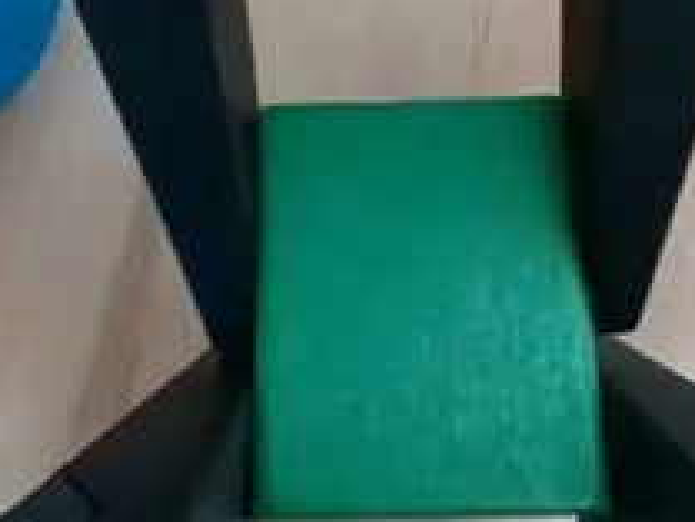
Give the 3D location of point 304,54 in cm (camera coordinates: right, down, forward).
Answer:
(-0.8, -3.5, 18.2)

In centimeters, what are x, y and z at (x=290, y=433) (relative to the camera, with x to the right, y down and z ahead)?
(-0.5, 1.5, 9.5)

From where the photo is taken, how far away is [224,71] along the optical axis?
92 mm

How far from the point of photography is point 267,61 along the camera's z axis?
18.1 cm

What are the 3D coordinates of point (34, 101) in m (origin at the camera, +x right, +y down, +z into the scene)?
(-0.053, -0.027, 0.178)

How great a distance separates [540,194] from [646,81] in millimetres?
15

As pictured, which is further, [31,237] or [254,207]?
[31,237]

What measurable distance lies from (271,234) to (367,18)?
9.4 centimetres

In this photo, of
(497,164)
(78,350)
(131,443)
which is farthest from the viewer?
(78,350)

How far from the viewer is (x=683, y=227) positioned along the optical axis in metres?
0.168

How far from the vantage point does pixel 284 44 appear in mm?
182

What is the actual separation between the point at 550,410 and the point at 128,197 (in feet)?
0.312

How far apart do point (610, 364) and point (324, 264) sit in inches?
1.08

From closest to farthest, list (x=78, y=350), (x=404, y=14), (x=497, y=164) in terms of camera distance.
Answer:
(x=497, y=164), (x=78, y=350), (x=404, y=14)

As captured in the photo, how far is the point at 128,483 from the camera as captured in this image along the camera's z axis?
73 mm

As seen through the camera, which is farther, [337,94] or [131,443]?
[337,94]

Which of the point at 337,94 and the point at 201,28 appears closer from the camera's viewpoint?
the point at 201,28

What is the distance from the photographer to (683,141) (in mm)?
91

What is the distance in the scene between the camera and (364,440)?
0.094 metres

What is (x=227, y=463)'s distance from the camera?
0.083 metres

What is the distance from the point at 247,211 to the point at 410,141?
0.057ft

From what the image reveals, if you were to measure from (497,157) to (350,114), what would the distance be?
0.57 inches

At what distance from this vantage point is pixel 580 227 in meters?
0.099
